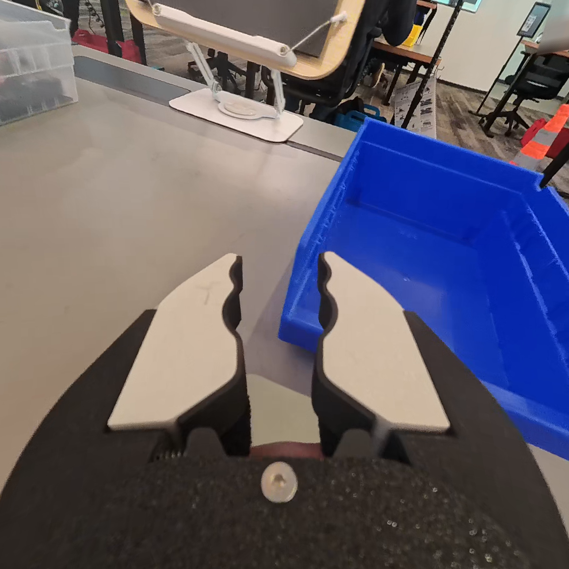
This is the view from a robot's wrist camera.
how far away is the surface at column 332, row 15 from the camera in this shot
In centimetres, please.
approx. 37.9 centimeters
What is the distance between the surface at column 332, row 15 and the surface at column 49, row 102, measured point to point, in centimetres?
approx. 41.3 centimeters
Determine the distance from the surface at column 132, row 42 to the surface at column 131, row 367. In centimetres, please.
approx. 296.9 centimeters
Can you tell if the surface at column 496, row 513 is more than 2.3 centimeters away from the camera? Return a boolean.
true
